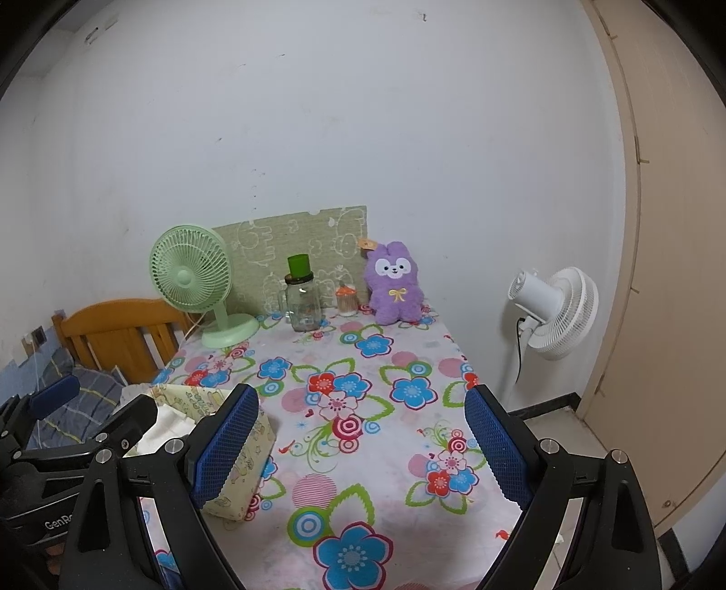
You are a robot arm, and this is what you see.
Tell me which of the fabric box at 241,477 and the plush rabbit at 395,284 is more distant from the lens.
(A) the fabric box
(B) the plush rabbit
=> B
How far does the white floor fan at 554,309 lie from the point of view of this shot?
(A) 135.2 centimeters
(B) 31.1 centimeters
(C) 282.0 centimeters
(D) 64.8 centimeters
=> D
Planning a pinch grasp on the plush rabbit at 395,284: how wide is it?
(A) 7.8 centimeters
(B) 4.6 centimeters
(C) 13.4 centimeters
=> C
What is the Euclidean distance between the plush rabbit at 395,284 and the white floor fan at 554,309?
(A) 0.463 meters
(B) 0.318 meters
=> A
